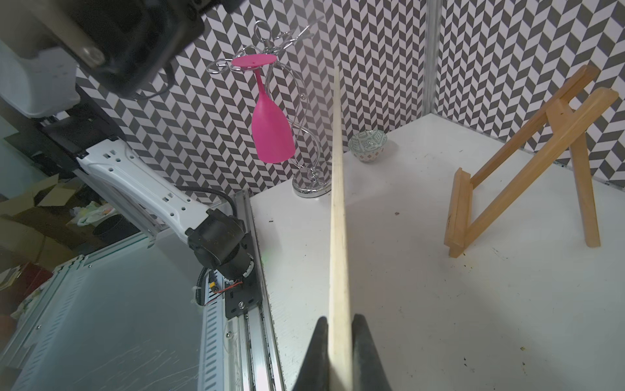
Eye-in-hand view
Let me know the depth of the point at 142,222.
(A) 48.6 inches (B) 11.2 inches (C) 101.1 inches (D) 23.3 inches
D
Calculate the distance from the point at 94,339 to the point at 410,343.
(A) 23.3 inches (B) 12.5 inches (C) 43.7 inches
A
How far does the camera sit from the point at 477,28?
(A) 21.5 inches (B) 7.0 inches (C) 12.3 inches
A
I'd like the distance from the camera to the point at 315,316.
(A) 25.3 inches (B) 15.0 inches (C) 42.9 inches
B
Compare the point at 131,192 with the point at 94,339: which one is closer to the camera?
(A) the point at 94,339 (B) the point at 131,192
B
